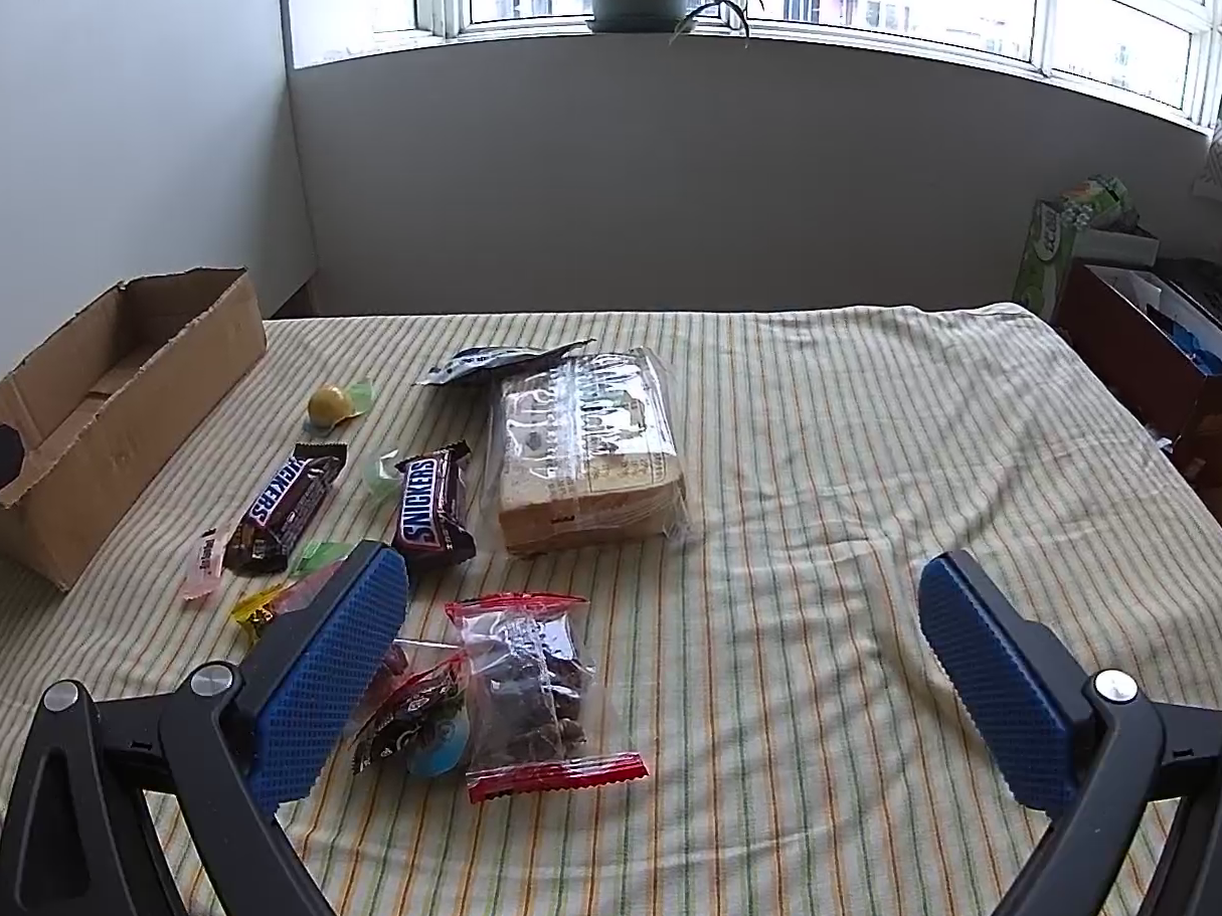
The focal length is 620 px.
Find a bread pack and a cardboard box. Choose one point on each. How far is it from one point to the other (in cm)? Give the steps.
Bread pack: pixel (590, 467), depth ≈ 24.6 cm
Cardboard box: pixel (1177, 403), depth ≈ 51.9 cm
Offset in the image plane ≈ 61.5 cm
Depth offset = 51.9 - 24.6 = 27.3 cm
Distance = √(offset in the image plane² + depth offset²) = √(61.5² + 27.3²) = 67.3 cm
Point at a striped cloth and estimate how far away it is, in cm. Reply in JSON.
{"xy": [825, 830], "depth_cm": 14.9}
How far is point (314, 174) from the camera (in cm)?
77.1
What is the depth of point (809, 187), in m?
0.803
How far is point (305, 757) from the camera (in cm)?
6.2
